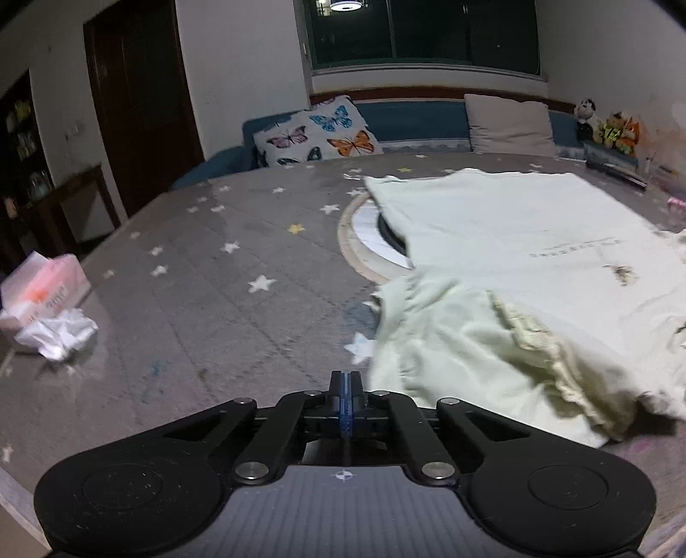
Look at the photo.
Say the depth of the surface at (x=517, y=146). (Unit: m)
about 1.556 metres
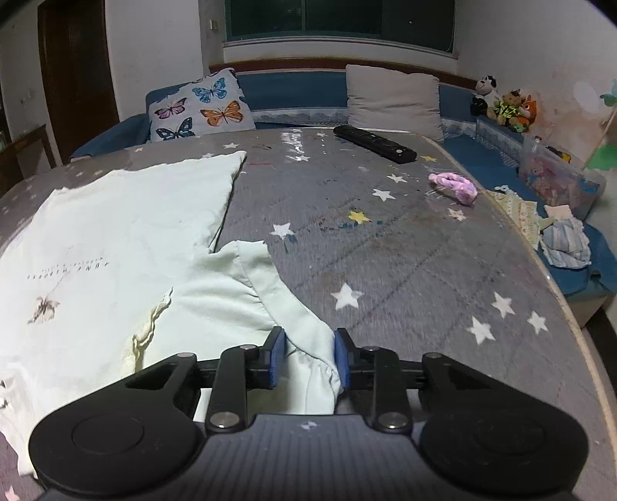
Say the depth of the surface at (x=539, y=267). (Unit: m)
about 0.224 metres
